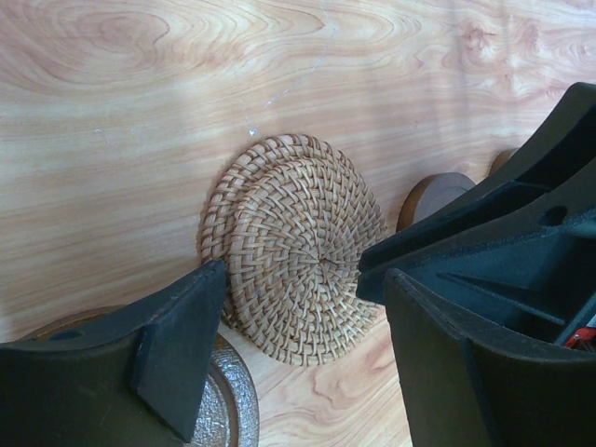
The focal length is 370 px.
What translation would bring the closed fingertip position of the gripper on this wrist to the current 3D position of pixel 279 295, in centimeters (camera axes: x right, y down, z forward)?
(-1.0, 1.2, 1.2)

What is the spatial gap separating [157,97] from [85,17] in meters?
0.035

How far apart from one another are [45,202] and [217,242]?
0.062 meters

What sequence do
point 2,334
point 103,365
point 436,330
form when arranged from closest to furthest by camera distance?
point 103,365 < point 436,330 < point 2,334

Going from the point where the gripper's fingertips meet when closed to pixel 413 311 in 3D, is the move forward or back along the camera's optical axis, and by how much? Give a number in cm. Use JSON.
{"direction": "back", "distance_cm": 4.1}

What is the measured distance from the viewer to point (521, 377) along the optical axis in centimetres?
5.4

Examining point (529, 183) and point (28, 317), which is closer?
point (28, 317)

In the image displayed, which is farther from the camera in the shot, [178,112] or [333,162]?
[333,162]

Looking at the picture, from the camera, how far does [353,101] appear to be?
211 mm

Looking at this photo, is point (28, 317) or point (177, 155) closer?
point (28, 317)

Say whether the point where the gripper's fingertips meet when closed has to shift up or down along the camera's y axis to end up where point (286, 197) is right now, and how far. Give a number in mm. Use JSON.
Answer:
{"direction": "up", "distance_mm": 32}

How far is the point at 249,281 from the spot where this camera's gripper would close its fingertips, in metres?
0.023

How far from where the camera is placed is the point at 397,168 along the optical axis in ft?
0.760

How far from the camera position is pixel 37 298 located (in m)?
0.120

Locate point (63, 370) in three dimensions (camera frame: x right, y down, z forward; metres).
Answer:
(-0.035, 0.021, 0.052)

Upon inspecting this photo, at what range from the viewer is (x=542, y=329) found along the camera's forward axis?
5.75 inches

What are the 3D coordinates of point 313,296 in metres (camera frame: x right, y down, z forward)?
(0.005, 0.033, 0.172)

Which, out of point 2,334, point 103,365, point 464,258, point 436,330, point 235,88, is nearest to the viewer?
point 103,365

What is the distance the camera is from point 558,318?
0.136 metres

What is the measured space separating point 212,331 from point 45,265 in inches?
2.39

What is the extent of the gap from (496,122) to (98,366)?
1.127 ft

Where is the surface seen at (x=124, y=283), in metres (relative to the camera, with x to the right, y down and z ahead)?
(-0.067, 0.021, 0.135)

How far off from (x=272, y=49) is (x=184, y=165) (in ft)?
0.248

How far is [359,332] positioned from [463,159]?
6.60 inches

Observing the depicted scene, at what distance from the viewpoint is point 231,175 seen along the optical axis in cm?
16.1

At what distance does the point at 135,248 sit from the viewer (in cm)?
13.8

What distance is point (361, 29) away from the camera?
217 millimetres
